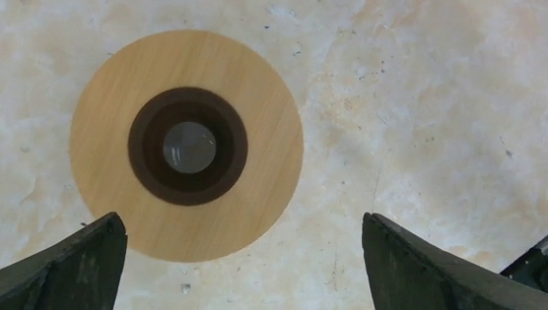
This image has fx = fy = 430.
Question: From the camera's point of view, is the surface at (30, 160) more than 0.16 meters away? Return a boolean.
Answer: True

